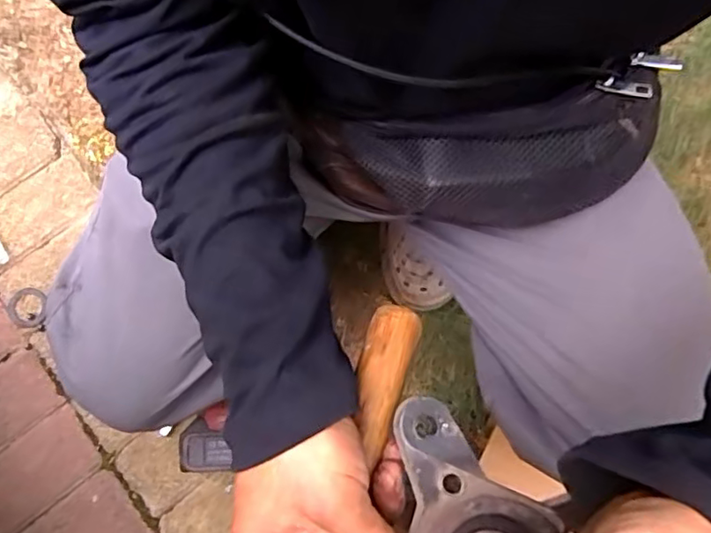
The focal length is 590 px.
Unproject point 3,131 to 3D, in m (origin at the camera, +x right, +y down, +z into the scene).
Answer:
(-0.528, -0.202, 0.802)

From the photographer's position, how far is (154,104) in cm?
31.7

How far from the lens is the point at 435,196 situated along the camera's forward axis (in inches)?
17.64

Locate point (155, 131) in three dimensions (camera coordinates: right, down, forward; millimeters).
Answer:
(-115, -77, 319)

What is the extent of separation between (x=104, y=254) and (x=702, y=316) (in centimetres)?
48.4

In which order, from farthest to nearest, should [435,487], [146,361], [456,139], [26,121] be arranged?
1. [26,121]
2. [146,361]
3. [456,139]
4. [435,487]

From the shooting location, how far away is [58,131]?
82.6cm

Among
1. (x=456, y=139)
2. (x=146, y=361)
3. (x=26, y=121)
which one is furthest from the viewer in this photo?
(x=26, y=121)

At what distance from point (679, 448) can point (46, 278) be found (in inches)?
29.79

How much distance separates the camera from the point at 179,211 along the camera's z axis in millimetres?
314

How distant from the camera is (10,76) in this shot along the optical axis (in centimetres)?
83.0

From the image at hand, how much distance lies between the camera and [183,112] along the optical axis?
0.314 metres

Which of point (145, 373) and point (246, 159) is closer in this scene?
point (246, 159)

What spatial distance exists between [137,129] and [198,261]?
92 millimetres

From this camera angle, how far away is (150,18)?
0.310 m

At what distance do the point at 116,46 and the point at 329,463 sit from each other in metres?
0.251

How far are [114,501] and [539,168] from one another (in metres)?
0.645

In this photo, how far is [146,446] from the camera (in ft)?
2.470

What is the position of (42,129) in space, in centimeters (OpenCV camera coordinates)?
(-47.1, -20.7, 81.4)

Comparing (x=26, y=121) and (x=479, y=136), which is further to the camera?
(x=26, y=121)

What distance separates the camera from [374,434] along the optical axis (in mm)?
314

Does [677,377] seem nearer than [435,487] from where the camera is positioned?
No

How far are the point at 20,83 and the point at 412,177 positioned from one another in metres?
0.715
